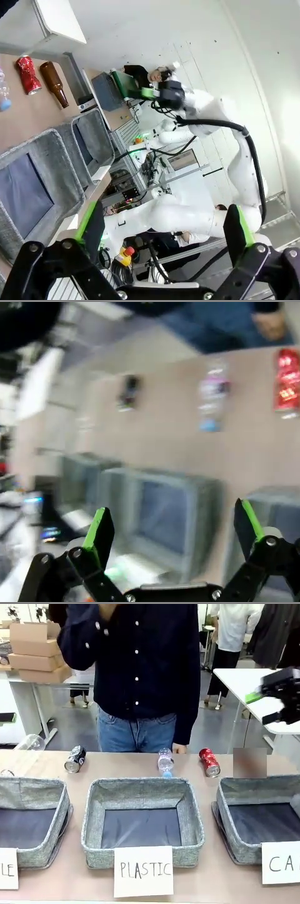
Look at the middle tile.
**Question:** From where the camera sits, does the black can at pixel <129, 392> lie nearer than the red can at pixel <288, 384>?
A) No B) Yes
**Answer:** A

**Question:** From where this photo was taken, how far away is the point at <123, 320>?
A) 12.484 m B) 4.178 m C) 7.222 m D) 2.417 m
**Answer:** D

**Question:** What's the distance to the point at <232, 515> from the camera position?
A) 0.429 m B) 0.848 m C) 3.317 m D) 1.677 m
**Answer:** A

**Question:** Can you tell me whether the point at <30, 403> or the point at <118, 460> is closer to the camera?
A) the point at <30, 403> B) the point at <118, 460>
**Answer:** B

